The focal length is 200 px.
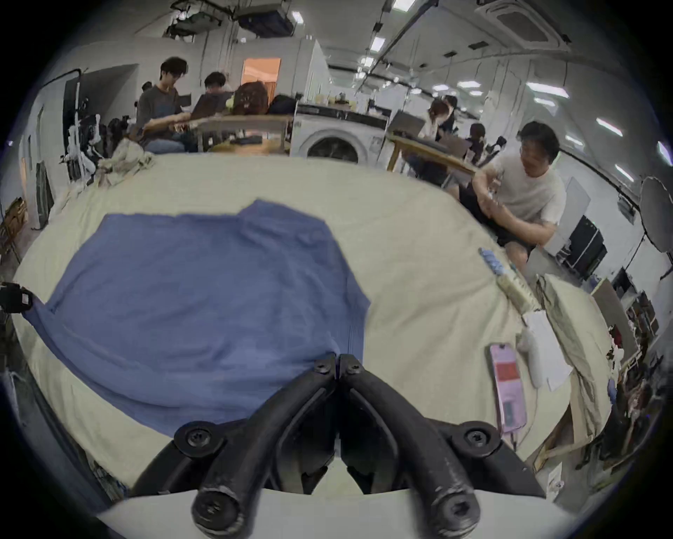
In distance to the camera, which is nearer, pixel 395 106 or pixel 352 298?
pixel 352 298

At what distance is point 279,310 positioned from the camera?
250mm

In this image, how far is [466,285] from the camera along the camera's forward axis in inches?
14.65

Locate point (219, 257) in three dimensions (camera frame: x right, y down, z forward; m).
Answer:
(-0.190, -0.021, 0.288)

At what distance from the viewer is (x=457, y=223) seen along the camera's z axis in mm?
613

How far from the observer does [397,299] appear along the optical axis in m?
0.31

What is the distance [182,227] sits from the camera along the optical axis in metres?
0.31

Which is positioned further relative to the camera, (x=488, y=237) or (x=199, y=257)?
(x=488, y=237)

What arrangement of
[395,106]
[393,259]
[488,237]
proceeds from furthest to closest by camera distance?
1. [395,106]
2. [488,237]
3. [393,259]

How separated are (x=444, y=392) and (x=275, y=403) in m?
0.24

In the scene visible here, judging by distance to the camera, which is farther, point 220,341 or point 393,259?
point 393,259

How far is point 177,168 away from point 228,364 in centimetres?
83.2

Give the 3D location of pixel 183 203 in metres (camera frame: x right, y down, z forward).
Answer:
(-0.390, -0.169, 0.393)

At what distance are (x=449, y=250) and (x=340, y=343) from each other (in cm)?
38.9

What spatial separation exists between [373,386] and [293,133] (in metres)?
1.38

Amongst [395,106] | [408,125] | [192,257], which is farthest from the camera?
[395,106]

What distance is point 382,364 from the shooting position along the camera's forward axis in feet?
0.74

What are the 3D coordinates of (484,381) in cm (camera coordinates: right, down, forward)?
(22.8, 17.2, 21.8)

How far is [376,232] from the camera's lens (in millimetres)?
433

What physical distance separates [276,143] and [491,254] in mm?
1889

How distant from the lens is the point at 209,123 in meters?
0.97

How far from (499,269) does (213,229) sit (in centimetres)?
72.2

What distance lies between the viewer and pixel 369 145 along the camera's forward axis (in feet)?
3.67
